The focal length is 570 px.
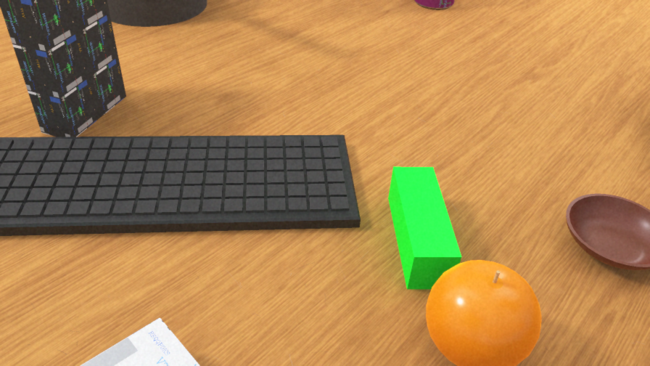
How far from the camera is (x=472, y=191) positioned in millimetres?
562

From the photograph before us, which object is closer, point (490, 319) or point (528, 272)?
point (490, 319)

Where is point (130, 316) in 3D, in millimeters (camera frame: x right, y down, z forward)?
(-147, 101, 428)

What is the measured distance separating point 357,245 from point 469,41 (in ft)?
1.498

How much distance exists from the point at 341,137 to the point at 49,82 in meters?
0.292

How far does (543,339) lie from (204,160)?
34.0 centimetres

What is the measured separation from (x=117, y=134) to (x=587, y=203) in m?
0.479

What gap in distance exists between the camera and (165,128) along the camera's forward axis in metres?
0.617

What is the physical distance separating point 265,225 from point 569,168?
33.1 centimetres

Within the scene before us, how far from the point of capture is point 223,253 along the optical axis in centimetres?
48.2

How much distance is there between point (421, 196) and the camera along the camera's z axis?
0.493m

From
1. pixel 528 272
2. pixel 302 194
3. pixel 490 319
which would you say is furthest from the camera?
pixel 302 194

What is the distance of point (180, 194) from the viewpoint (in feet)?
1.693

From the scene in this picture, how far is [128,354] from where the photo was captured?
363 mm

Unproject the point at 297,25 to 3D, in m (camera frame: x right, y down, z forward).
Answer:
(-0.040, -0.233, 0.836)

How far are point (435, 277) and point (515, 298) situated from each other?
91 mm

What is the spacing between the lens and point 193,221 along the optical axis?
0.491 m

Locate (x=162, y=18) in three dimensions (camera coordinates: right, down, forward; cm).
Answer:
(-23.1, -23.3, 80.4)

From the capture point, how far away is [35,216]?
483mm

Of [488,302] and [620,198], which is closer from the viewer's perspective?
[488,302]

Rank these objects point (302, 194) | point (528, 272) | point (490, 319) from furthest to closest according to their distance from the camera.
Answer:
1. point (302, 194)
2. point (528, 272)
3. point (490, 319)

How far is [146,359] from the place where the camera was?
36.1 centimetres
